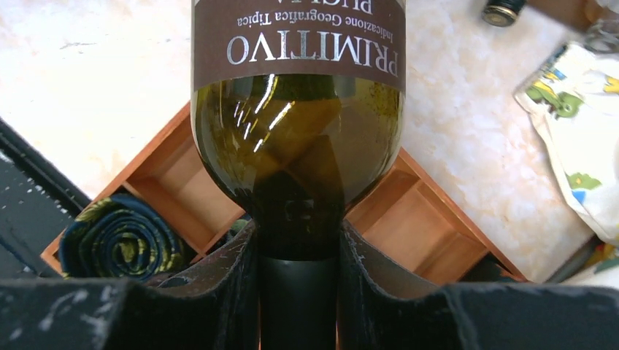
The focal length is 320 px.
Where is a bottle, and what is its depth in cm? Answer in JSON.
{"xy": [299, 60], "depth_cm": 9.0}
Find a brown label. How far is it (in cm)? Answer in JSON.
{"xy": [258, 36], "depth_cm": 9.1}
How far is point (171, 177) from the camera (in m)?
0.289
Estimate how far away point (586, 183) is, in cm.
29.0
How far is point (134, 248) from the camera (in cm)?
25.4
